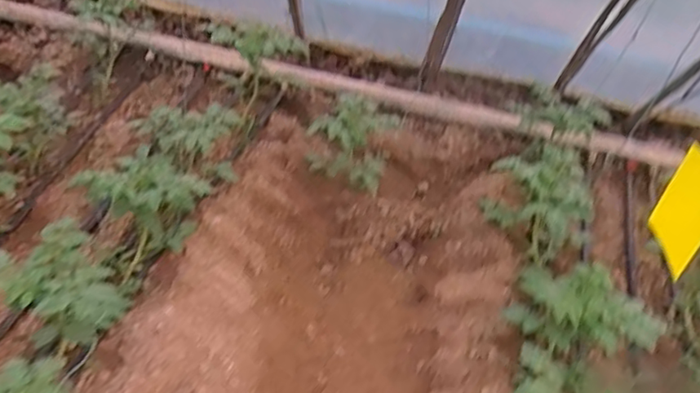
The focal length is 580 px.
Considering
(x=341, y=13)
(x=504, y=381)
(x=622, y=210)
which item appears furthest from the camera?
(x=341, y=13)

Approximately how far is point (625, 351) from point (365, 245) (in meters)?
0.836

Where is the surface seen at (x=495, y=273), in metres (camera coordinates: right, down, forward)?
(0.434, 0.230, 1.722)

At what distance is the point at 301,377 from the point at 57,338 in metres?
0.635

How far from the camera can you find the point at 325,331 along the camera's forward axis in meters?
1.724

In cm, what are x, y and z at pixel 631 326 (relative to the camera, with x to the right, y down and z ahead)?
(70.7, 32.6, 144.9)

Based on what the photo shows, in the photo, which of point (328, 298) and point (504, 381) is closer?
point (504, 381)

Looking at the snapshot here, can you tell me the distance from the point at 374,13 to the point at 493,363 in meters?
1.463

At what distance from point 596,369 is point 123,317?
1.293 meters

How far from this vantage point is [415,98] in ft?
7.437

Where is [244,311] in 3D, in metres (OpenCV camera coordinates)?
(-0.302, 0.328, 1.652)

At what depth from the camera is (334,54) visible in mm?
2556

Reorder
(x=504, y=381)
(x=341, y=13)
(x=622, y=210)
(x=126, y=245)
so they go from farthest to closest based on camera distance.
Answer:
(x=341, y=13) → (x=622, y=210) → (x=126, y=245) → (x=504, y=381)

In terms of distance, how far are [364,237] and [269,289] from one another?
39.3 cm

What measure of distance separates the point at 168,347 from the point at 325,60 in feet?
5.027

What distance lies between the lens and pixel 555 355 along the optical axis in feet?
5.203

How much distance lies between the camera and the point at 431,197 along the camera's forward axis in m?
2.037

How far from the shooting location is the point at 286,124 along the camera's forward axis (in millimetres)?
2121

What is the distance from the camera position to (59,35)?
2.328 metres

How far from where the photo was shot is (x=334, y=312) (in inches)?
69.67

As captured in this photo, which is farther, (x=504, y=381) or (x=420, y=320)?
(x=420, y=320)

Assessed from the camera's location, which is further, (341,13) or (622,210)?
(341,13)

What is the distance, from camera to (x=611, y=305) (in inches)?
58.03
